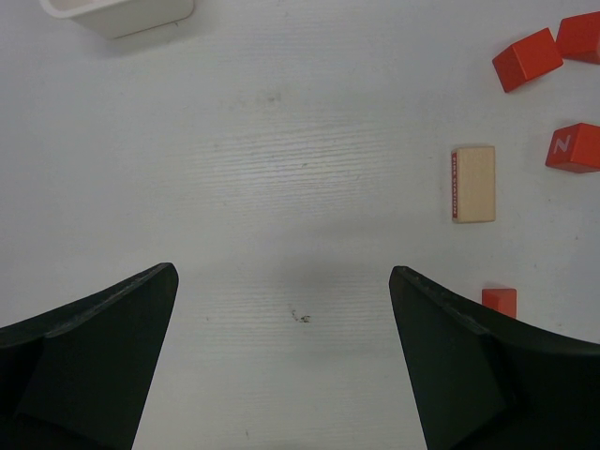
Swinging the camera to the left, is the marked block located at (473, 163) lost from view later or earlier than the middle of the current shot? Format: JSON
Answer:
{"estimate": "earlier"}
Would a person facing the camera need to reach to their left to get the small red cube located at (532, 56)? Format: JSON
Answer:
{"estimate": "yes"}
